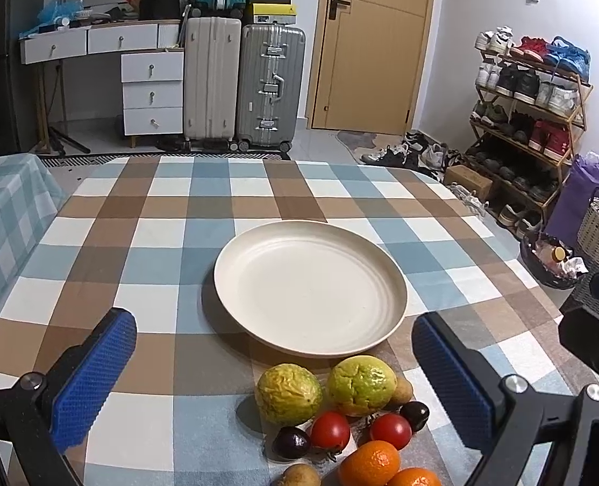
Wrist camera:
I want to know how far the spot at pixel <380, 50> is from the camera. Tell me briefly.
Somewhere near 8.6 feet.

Looking at this photo, what's the depth of the spot at pixel <136, 142>? Answer in a sentence.
That's 6.4 feet.

So how far away from us is the spot at pixel <183, 179> in this picture? Tell me briefly.
Looks like 2.0 feet.

